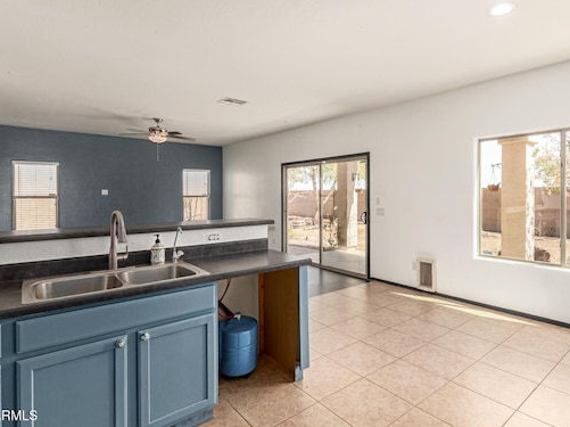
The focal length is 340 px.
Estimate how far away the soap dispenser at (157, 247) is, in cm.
226.0
